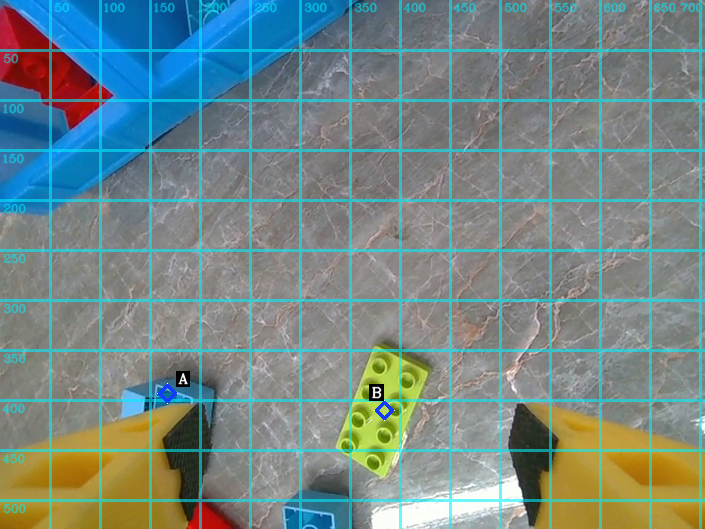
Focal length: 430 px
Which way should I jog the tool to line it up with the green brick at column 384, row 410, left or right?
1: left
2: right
2
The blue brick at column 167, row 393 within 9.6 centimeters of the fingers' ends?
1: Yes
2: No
2
